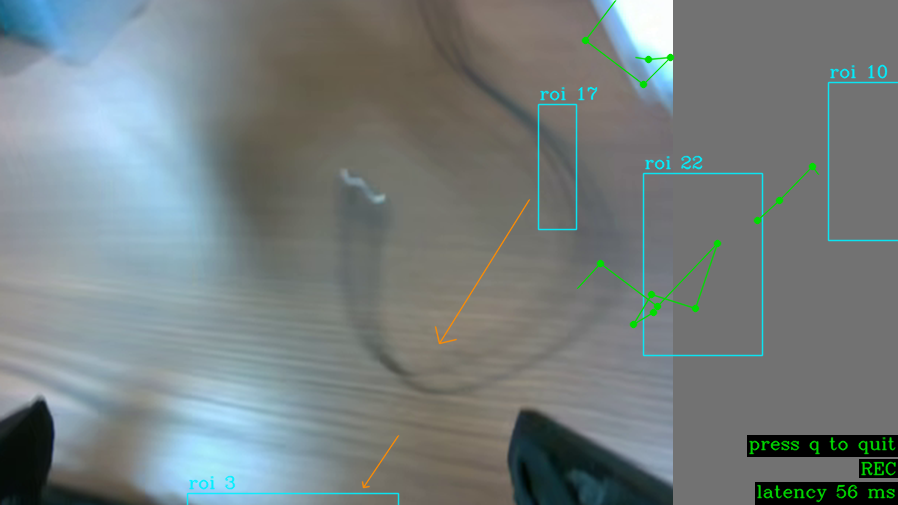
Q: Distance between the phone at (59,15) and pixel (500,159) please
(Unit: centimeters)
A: 30.0 cm
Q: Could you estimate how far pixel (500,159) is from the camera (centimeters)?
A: 36.9 cm
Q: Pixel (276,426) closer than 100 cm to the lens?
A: yes
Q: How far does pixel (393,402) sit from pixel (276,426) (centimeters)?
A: 10.3 cm
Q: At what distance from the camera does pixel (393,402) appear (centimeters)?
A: 38.6 cm
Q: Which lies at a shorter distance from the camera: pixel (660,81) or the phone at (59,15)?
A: the phone at (59,15)
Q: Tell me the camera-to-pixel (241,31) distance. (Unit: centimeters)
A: 40.9 cm
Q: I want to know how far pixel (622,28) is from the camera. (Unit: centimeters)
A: 35.0 cm
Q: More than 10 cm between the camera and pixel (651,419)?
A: yes
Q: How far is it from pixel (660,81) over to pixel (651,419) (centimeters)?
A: 22.6 cm
